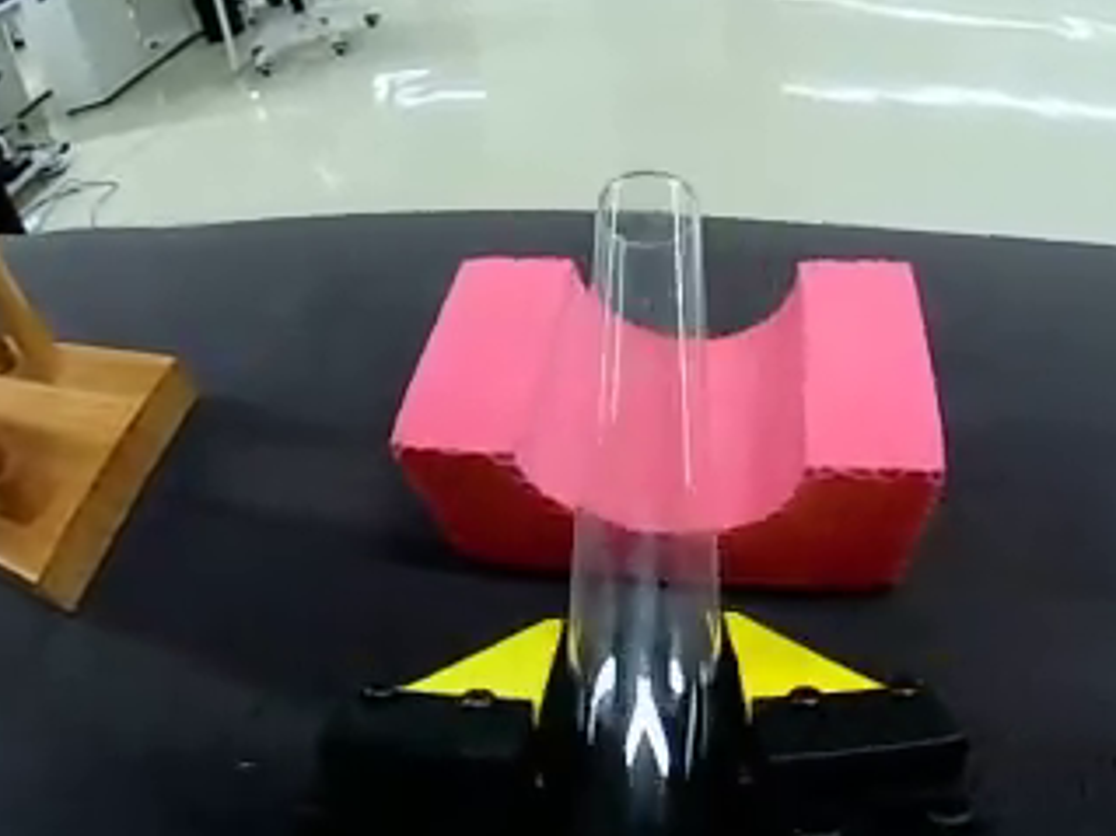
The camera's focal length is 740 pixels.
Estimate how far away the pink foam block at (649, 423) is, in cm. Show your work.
True span ~ 7.8 cm
Opposite edges: (400, 421), (939, 427)
Span in pixels = sqrt((939 - 400)**2 + (427 - 421)**2) = 539 px
Distance from the camera = focal length * true span / span in pixels = 740 * 7.8 / 539 = 10.7 cm
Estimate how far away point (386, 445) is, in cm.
14.8
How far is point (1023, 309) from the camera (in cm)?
17.2
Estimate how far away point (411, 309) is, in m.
0.180
